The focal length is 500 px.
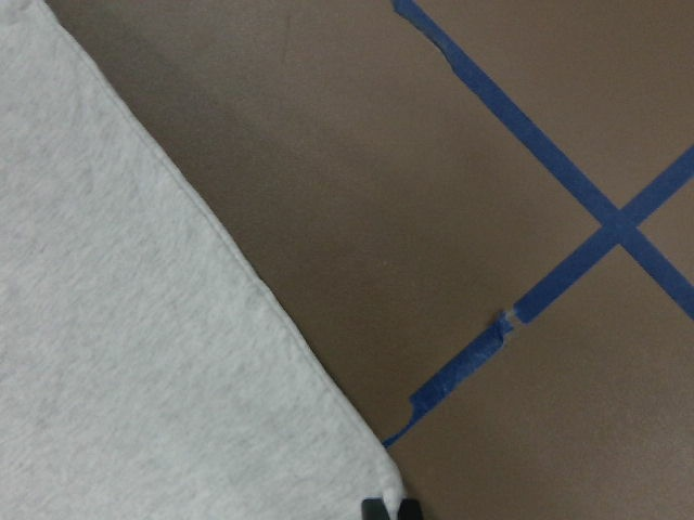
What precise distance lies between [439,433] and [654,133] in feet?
0.53

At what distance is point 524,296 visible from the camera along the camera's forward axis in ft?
0.72

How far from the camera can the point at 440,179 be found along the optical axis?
227mm

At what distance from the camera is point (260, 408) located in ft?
0.70

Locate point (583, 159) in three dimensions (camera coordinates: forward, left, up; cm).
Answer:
(22.3, -10.5, 4.4)

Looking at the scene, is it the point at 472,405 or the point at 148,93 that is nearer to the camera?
the point at 472,405

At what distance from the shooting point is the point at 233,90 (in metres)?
0.24

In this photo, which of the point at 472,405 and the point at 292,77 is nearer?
the point at 472,405

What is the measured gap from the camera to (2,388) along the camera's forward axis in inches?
9.00

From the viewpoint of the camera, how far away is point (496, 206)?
22.4 centimetres

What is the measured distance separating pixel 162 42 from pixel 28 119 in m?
0.08

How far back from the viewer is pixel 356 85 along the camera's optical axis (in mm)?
235

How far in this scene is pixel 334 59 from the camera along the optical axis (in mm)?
237

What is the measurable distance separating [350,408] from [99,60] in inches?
8.14

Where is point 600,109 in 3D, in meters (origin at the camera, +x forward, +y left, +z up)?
(0.224, -0.113, 0.067)

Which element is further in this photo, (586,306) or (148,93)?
(148,93)

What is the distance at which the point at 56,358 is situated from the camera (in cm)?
22.9

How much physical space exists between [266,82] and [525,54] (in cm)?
12.1

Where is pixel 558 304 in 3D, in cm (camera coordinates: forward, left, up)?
(21.7, -9.1, -2.0)

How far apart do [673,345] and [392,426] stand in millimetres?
125

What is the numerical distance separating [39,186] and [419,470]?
220mm
